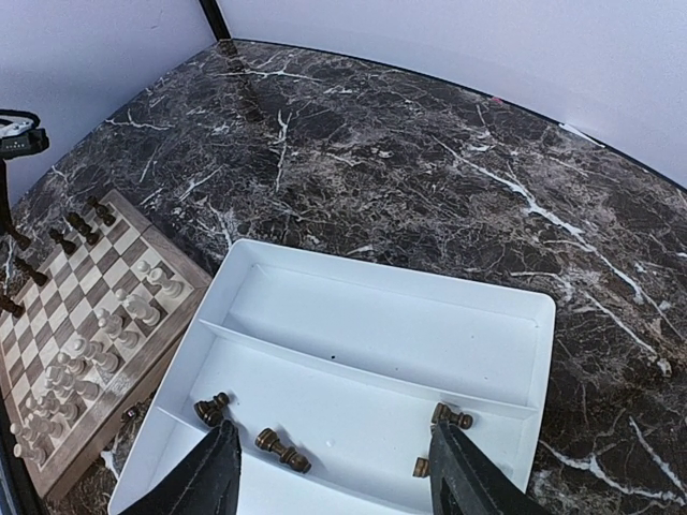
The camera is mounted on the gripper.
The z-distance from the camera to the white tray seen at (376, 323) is 11.2 in.
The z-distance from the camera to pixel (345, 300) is 11.8 in.
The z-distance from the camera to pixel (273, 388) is 10.6 in.
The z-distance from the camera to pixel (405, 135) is 16.0 in.
